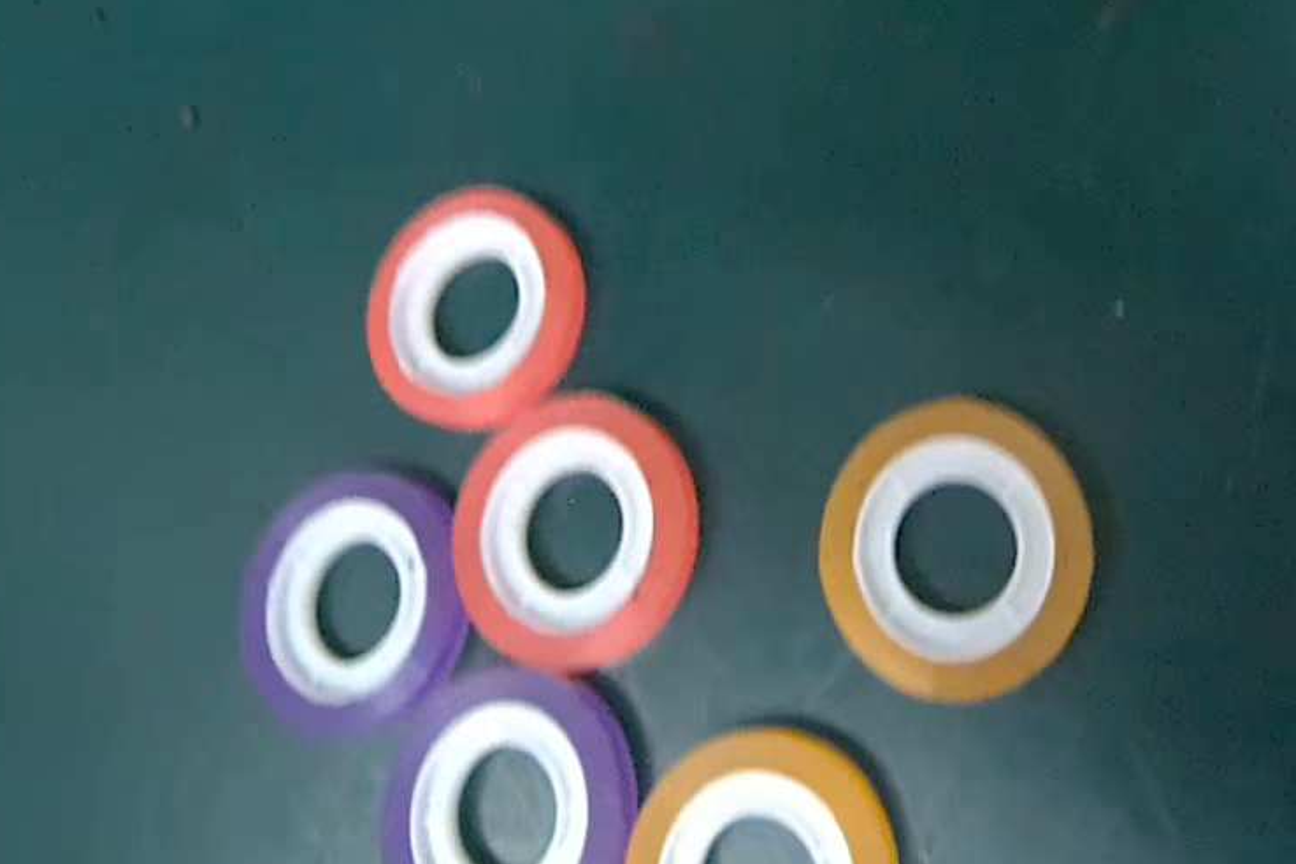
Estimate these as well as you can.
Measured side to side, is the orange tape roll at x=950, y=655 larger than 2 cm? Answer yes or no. Yes.
